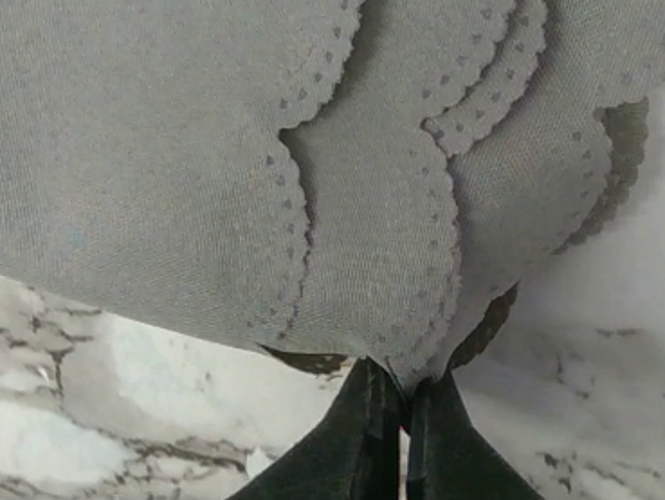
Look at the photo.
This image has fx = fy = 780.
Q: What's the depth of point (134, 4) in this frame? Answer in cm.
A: Depth: 13.2 cm.
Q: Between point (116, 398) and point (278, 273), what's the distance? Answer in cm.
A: Approximately 7.6 cm.
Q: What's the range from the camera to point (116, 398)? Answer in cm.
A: Close to 18.9 cm.
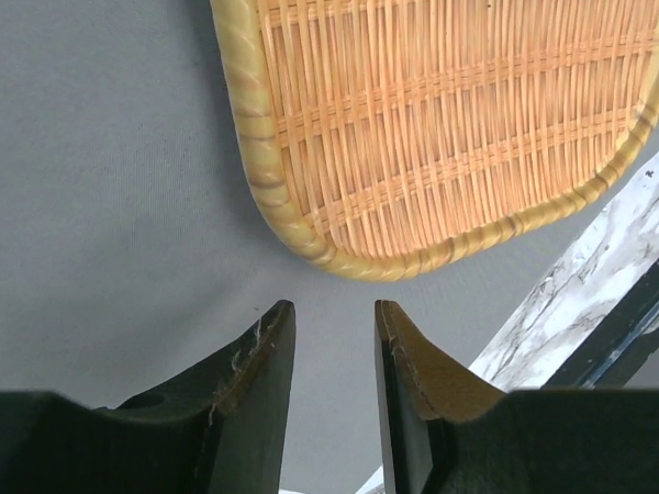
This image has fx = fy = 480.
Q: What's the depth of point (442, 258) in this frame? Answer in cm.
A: Depth: 19.7 cm.
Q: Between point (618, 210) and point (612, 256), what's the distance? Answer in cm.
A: Approximately 3.9 cm.
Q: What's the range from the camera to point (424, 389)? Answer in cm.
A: Close to 7.8 cm.
